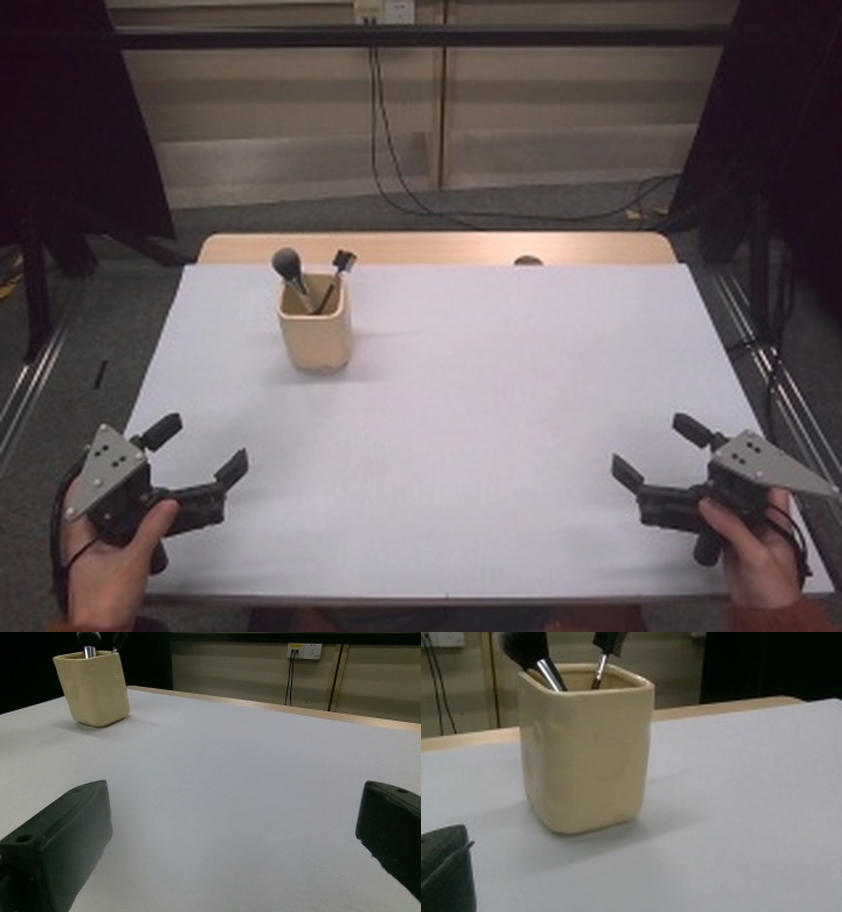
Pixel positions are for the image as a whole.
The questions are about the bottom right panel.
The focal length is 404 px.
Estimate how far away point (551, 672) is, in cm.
28.4
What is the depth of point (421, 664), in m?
1.300
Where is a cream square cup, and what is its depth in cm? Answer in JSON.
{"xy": [587, 749], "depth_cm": 26.6}
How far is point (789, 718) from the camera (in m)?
0.596
